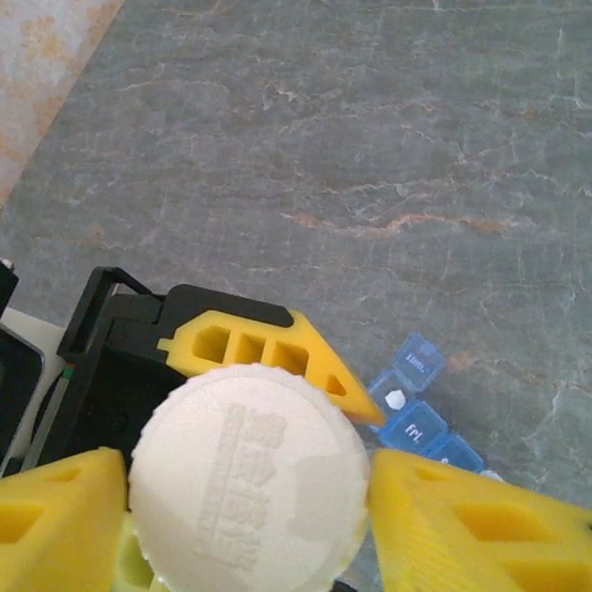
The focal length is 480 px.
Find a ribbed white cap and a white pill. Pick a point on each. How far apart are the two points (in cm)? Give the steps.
Ribbed white cap: pixel (247, 481), depth ≈ 7.9 cm
White pill: pixel (395, 401), depth ≈ 33.7 cm
Offset in the image plane ≈ 11.4 cm
Depth offset = 33.7 − 7.9 = 25.8 cm
Distance = √(offset in the image plane² + depth offset²) = √(11.4² + 25.8²) = 28.2 cm
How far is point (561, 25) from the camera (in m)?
0.348
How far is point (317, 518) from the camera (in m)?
0.076
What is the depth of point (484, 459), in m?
0.312
